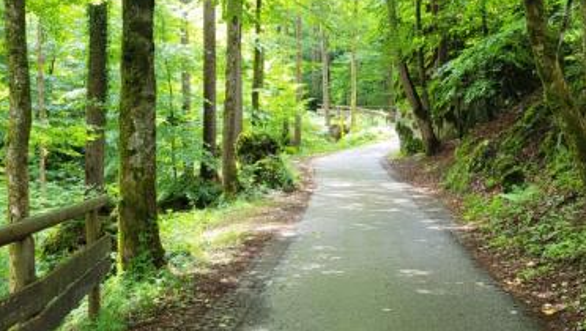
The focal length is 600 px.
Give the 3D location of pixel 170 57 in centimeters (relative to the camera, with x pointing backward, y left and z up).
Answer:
(-1634, 328, 291)

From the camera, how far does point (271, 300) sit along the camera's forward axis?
275 inches

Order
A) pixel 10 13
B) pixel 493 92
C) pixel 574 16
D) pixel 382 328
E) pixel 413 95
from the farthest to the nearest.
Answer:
pixel 413 95, pixel 493 92, pixel 574 16, pixel 10 13, pixel 382 328

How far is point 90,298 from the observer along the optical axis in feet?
19.8

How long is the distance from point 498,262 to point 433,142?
43.8 ft

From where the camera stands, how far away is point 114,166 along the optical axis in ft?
61.0

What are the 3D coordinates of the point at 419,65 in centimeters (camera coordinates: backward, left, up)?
(-2134, -453, 357)

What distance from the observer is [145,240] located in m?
8.04

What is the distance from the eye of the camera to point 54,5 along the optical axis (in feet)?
32.8

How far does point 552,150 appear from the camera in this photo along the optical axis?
1231 cm

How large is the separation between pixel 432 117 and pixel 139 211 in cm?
1678

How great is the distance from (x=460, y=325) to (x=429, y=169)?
13855 mm

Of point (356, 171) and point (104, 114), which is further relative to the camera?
point (356, 171)

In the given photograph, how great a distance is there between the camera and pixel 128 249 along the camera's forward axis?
26.2 ft

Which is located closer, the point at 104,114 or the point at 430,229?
the point at 430,229

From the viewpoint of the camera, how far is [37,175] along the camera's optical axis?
59.9 feet

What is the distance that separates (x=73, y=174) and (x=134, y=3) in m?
11.5

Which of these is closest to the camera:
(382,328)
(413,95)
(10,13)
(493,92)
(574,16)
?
(382,328)

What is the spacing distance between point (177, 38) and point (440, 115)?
9.88 m

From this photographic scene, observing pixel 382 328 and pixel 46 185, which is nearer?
pixel 382 328

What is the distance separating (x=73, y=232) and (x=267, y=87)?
19.4 m

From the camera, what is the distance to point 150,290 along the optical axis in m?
7.25

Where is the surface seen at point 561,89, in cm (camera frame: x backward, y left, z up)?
(-837, -379, 108)
